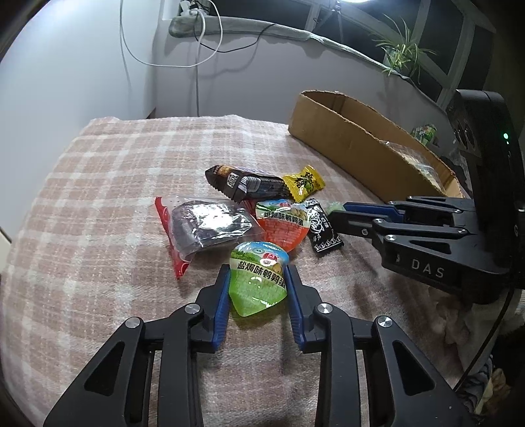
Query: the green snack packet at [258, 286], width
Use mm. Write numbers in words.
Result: Twenty-nine millimetres.
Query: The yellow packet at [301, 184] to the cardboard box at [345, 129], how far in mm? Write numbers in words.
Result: Eighty-eight millimetres.
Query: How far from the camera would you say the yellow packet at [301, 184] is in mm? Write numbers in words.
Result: One hundred eighty-three millimetres.
